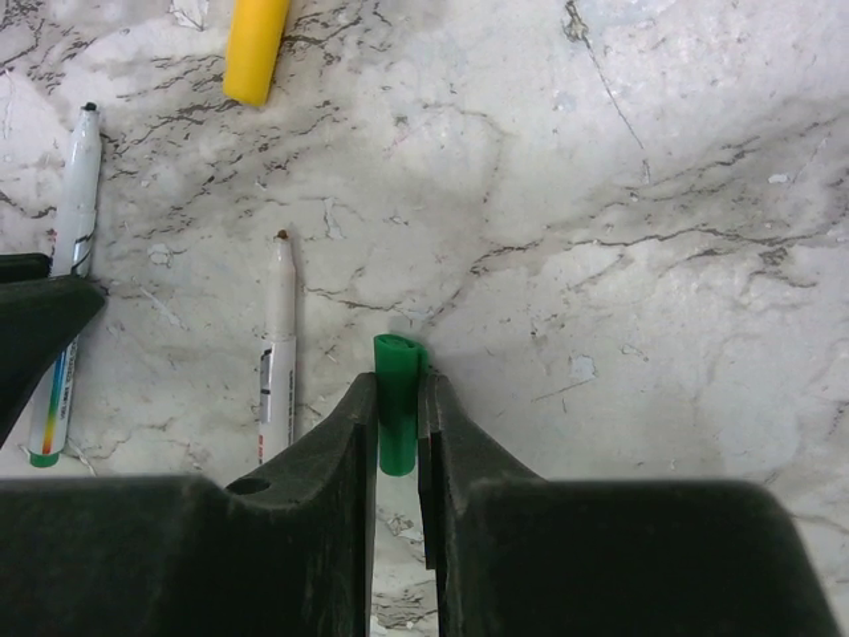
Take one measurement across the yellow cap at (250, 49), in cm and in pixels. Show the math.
Real size ≈ 1.2 cm
Opposite edges: (227, 45), (278, 54)
Apparent size = √((278 - 227)² + (54 - 45)²) = 52 px
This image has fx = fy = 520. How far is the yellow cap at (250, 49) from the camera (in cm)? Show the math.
Depth = focal length · real size / apparent size = 520 · 1.2 / 52 = 12.0 cm
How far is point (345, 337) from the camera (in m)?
0.154
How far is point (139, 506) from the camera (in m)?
0.033
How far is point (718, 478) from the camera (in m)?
0.146
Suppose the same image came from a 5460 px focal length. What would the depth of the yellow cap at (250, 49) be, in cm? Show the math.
Depth = focal length · real size / apparent size = 5460 · 1.2 / 52 = 126.0 cm
